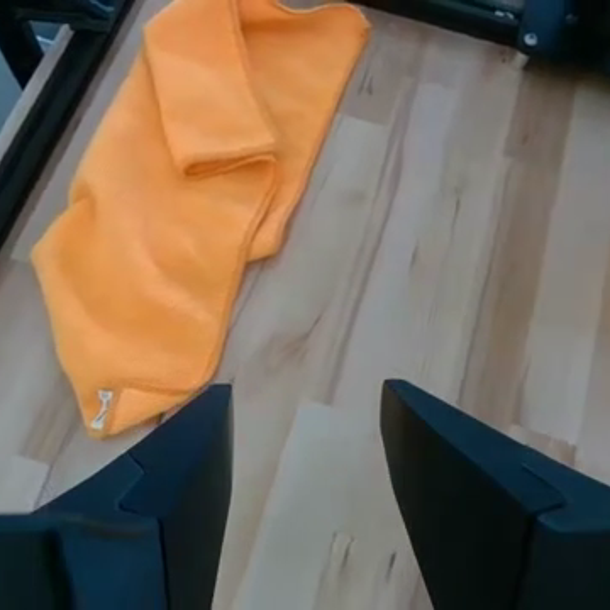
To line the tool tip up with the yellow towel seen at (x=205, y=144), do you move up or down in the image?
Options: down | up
up
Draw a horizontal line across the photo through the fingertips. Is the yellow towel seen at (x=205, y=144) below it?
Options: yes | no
no
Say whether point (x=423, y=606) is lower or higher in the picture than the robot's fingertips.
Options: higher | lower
lower
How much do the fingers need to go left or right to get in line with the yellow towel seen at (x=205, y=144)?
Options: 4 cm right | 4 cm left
4 cm left
